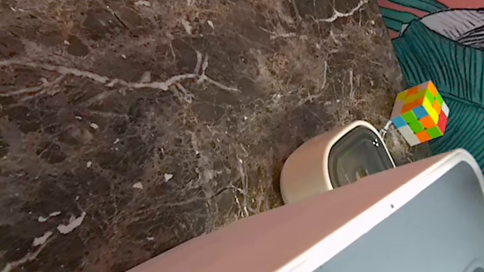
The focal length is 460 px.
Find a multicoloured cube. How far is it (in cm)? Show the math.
Pixel: (418, 113)
Edges: (406, 89), (431, 138)
Apparent span = sqrt((431 - 406)^2 + (138 - 89)^2) = 55 px
Actual span ≈ 7.6 cm
Depth = focal length * actual span / apparent span = 460 * 7.6 / 55 = 63.6 cm
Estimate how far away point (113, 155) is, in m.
0.36
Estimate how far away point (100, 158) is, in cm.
34.8
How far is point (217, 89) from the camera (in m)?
0.45
